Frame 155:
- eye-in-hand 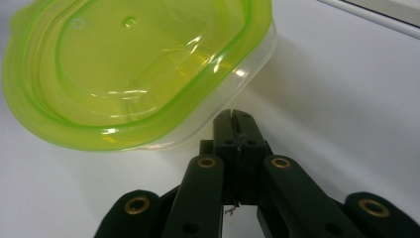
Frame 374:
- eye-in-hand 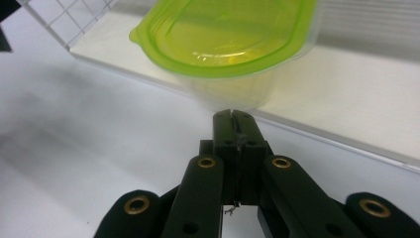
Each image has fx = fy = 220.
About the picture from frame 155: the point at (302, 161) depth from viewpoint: 4.2 in
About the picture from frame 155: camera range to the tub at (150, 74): 5.4 in
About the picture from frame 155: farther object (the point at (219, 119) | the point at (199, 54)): The point at (199, 54)
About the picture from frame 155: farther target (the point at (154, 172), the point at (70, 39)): The point at (70, 39)
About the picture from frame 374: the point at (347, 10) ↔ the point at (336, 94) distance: 3.9 in
